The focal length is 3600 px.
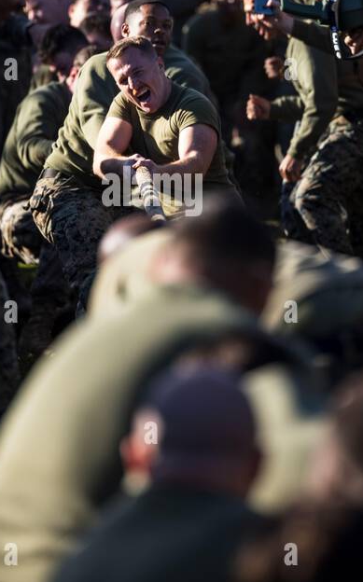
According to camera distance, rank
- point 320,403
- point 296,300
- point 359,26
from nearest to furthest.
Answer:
point 320,403
point 296,300
point 359,26

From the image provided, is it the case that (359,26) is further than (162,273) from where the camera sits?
Yes

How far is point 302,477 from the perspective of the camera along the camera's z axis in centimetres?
805

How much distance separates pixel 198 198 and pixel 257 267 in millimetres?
7411

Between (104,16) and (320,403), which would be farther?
(104,16)

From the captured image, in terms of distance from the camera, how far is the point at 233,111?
86.9 ft

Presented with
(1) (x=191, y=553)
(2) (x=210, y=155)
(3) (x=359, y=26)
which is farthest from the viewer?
(2) (x=210, y=155)

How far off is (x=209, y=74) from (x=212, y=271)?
57.1ft

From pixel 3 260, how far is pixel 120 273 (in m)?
10.5

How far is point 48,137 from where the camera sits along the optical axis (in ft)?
65.3

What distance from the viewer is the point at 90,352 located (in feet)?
26.7

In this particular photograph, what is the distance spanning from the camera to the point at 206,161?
16.7m

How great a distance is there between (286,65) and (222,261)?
11.8m

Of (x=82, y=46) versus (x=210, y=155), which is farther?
(x=82, y=46)

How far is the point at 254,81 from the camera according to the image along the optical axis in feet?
86.5

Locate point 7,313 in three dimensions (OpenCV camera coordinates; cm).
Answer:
(-70, 9, 1454)

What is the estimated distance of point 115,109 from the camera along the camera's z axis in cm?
1710

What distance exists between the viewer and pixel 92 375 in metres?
8.03

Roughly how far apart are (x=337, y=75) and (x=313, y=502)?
1373 cm

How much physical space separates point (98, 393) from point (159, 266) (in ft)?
4.82

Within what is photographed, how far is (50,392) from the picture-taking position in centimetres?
807

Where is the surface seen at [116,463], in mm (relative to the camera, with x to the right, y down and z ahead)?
(-144, 380, 7967)

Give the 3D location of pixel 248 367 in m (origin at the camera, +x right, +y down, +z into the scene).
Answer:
(0.15, 0.17, 8.29)
